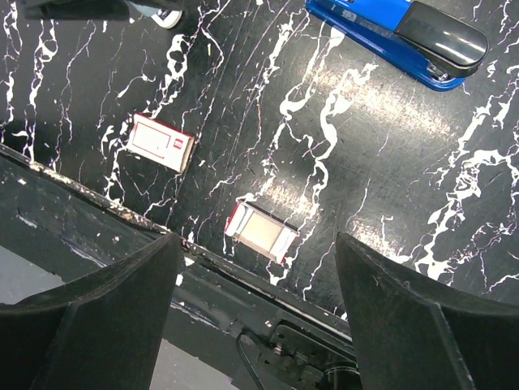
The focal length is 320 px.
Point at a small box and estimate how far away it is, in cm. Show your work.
Position in the image: (156, 141)
Edge pixels: (131, 131), (189, 155)
Size in pixels = sqrt((189 - 131)^2 + (155 - 131)^2) = 63 px
True size ≈ 6.8 cm
Depth = focal length * true size / size in pixels = 320 * 6.8 / 63 = 34.5 cm
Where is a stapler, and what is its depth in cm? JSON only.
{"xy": [424, 41], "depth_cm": 22.7}
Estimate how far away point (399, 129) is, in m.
0.293
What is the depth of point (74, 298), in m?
0.073
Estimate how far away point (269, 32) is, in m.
0.301
